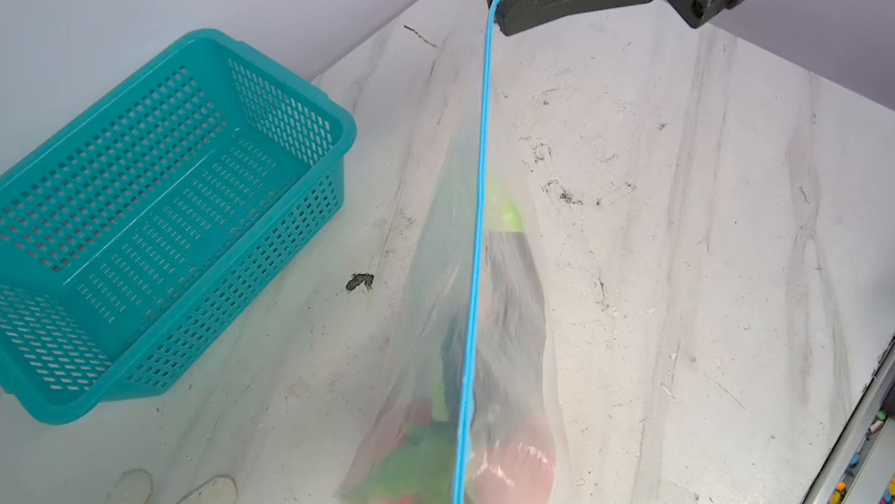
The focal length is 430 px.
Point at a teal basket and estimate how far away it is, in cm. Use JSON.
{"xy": [92, 270], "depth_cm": 49.3}
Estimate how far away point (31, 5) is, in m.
0.383
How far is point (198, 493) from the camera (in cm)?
38.9
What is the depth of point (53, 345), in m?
0.395
